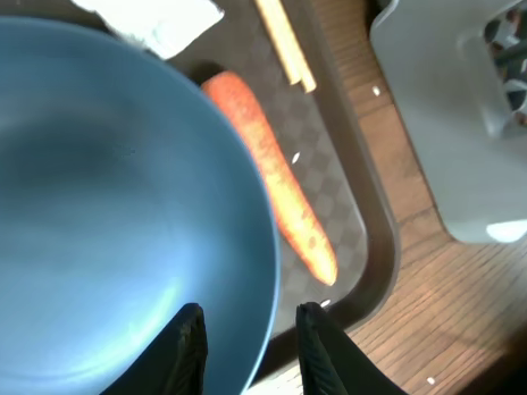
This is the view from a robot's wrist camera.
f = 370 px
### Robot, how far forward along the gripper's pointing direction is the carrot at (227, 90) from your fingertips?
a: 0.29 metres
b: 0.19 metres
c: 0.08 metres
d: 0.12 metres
d

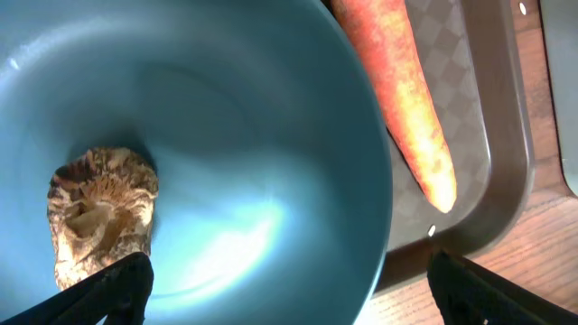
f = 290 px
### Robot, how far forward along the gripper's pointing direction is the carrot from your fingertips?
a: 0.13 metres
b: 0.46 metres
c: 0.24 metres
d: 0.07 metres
d

